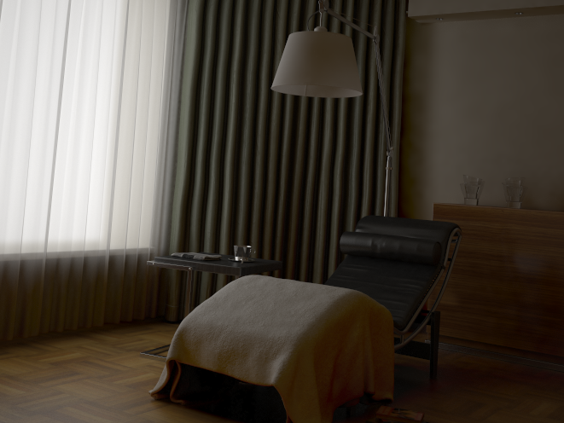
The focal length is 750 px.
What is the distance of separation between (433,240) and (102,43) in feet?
7.27

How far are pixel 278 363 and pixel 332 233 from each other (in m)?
2.33

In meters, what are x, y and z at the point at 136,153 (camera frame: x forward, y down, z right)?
(4.69, -0.36, -0.91)

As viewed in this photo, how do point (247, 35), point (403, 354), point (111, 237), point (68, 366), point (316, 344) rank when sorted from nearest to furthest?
1. point (316, 344)
2. point (68, 366)
3. point (403, 354)
4. point (111, 237)
5. point (247, 35)

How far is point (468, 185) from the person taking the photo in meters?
4.79

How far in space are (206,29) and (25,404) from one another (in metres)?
2.73

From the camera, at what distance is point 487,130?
16.6ft

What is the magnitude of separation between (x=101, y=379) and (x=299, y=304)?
41.0 inches

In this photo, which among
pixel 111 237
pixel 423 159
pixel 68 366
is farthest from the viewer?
pixel 423 159

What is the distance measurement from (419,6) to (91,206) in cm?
257

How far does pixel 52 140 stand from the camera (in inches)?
162

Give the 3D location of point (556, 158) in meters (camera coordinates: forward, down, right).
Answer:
(4.83, -0.34, 1.75)

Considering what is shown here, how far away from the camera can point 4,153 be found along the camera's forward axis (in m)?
3.88

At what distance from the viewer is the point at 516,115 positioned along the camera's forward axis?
4964 mm

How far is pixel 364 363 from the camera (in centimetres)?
329

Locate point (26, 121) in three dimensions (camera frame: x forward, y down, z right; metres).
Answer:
(3.96, -0.48, -1.36)

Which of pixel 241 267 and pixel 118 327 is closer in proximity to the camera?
pixel 241 267

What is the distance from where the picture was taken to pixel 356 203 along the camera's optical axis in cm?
514

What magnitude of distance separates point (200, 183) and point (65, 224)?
99 cm

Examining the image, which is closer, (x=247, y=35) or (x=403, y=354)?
(x=403, y=354)

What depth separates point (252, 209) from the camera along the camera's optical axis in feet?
16.5

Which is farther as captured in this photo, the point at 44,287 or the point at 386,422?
the point at 44,287

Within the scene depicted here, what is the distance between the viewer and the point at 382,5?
5.20 m
